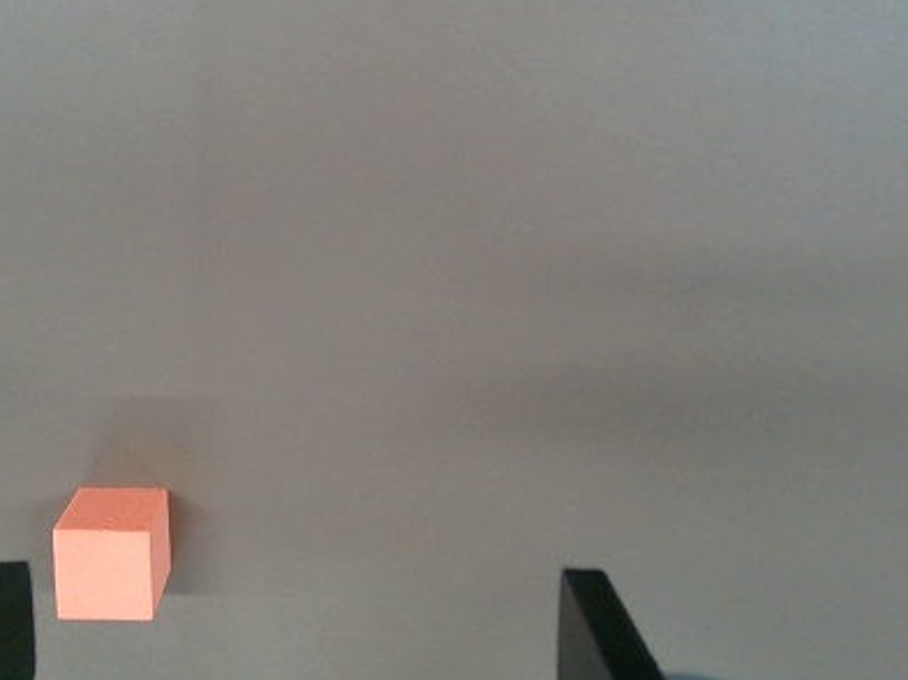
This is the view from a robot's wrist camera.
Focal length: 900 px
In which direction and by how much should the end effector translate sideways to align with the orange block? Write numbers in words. left: one hundred forty-one millimetres
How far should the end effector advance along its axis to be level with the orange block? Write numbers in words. three hundred seventy-four millimetres
